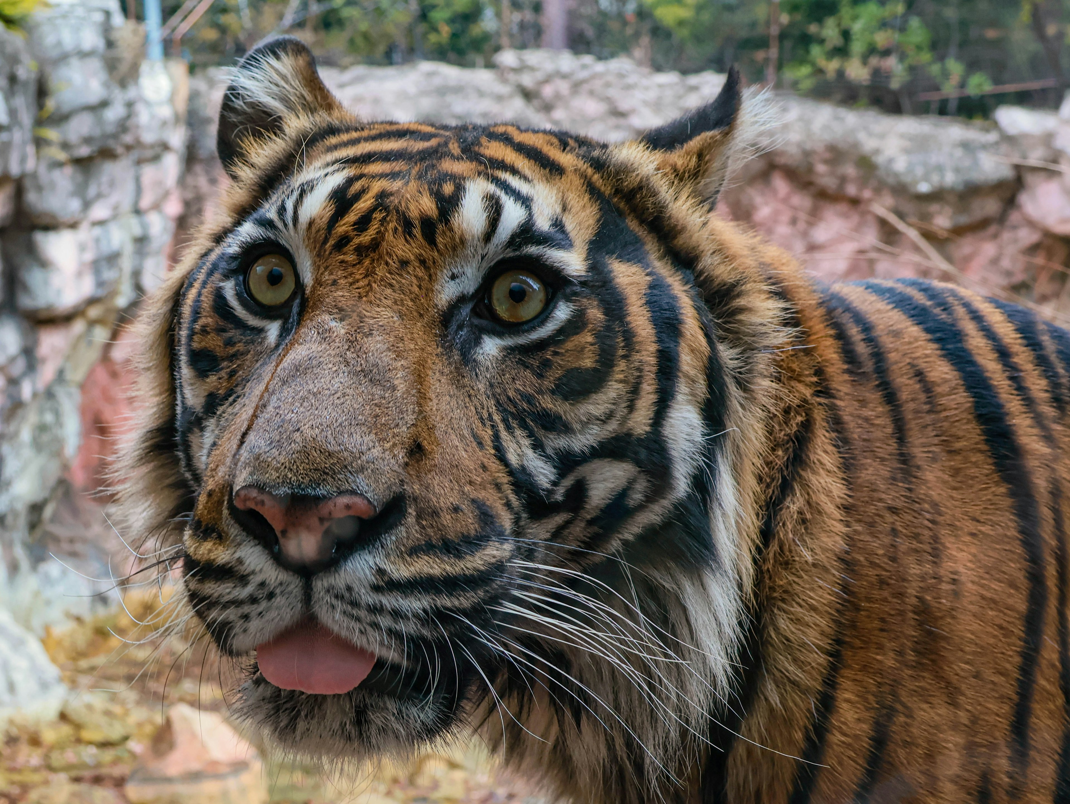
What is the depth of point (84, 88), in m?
4.285
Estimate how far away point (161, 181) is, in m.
5.227
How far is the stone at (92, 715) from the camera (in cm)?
311.9
